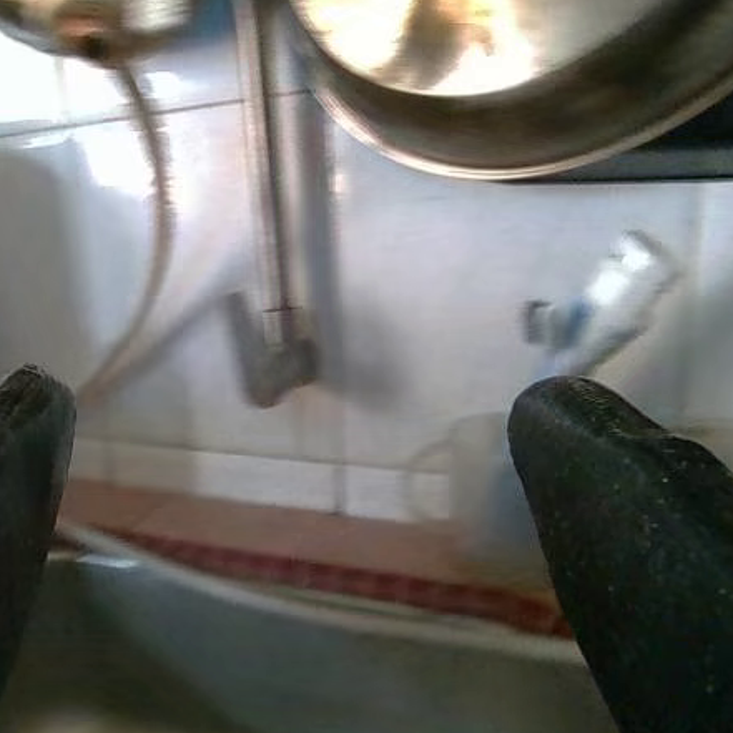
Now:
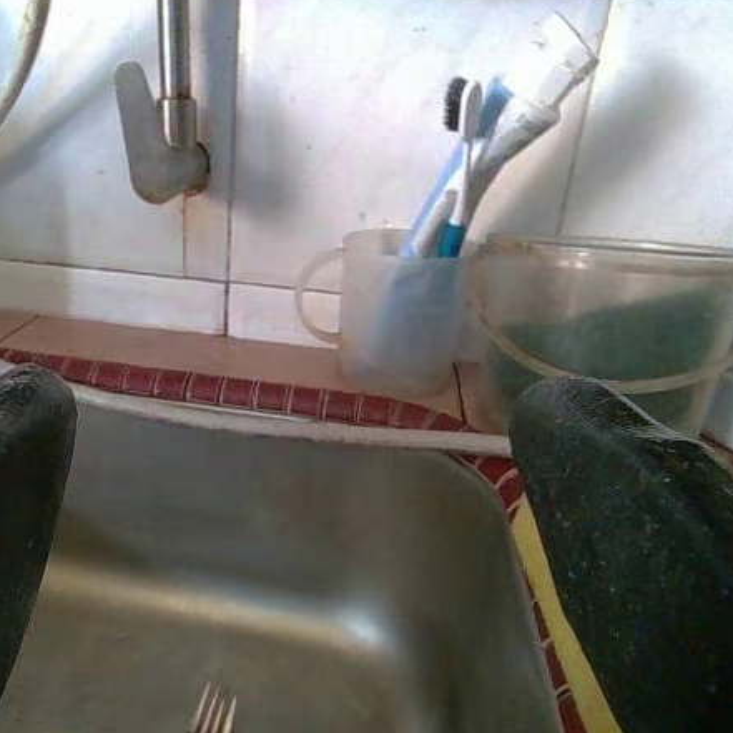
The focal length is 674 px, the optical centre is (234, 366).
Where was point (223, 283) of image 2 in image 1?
[338, 464]
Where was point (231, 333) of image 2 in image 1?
[347, 511]
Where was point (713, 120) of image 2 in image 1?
out of view
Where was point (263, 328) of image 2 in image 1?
[378, 506]
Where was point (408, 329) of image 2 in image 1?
[519, 522]
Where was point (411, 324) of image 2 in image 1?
[522, 517]
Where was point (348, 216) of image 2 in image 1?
[453, 401]
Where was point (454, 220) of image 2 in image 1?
hidden
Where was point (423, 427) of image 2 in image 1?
[541, 628]
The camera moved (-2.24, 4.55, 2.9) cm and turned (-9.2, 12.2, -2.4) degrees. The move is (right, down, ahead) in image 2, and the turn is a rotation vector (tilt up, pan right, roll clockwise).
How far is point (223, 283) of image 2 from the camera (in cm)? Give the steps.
Match in image 1: (338, 464)
Lens distortion: small
Corrected for the turn = (338, 464) rotated by (9.2, -12.2, 2.4) degrees = (191, 356)
Parallax in y = 356 − 283 = 73 px
Pixels from centre = 356 − 366 = -10 px
Depth = (focal length × move down − pixels from centre × move ahead) ÷ parallax = (674 × 4.55 − (-10) × 2.9) ÷ 73 = (3066.7 − (-29)) ÷ 73 = 3095.7 ÷ 73 = 42.4 cm
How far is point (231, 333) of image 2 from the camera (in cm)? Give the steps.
Match in image 1: (347, 511)
Lens distortion: small
Corrected for the turn = (347, 511) rotated by (9.2, -12.2, 2.4) degrees = (198, 401)
Parallax in y = 401 − 333 = 68 px
Pixels from centre = 401 − 366 = 35 px
Depth = (focal length × move down − pixels from centre × move ahead) ÷ parallax = (674 × 4.55 − 35 × 2.9) ÷ 68 = (3066.7 − 101.5) ÷ 68 = 2965.2 ÷ 68 = 43.6 cm
